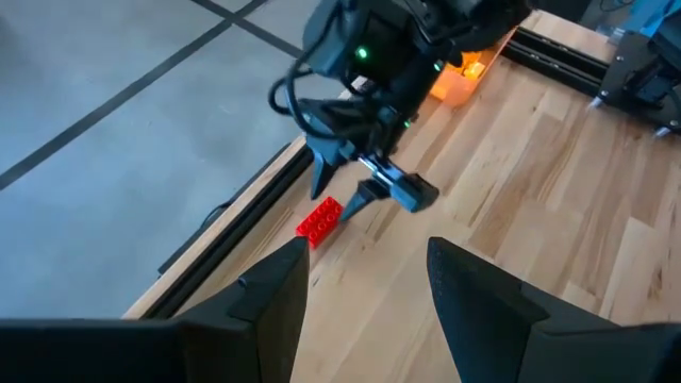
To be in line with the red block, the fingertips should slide 4.5cm to the left.
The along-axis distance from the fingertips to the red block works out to 28.8cm.
